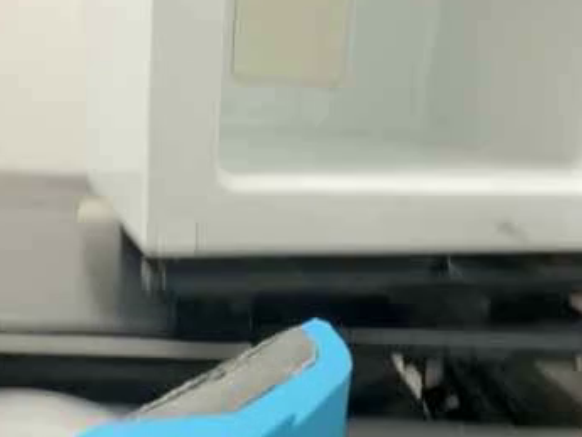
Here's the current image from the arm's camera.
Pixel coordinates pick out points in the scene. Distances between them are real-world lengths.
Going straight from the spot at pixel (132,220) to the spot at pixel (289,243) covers 8.3 cm.
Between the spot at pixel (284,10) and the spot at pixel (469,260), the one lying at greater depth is the spot at pixel (284,10).
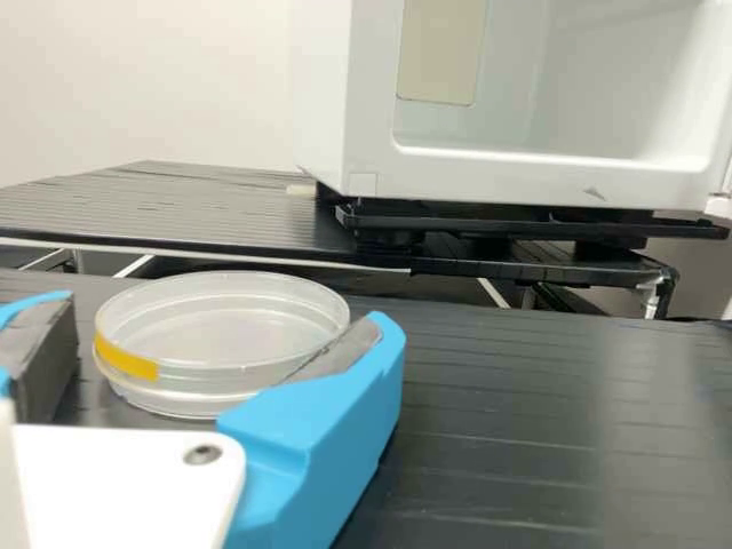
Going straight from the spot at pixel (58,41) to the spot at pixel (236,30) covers 26.9 cm.
